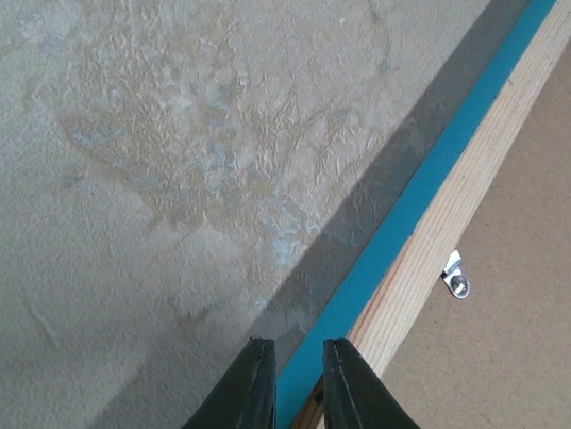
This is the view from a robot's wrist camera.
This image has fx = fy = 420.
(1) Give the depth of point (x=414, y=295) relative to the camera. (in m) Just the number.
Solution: 0.108
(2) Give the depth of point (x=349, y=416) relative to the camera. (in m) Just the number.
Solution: 0.066
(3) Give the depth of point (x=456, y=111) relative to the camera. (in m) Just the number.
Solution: 0.150
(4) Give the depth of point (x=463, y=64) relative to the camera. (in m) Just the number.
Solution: 0.157
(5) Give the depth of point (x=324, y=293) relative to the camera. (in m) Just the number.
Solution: 0.121
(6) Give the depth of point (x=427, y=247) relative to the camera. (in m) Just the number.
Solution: 0.113
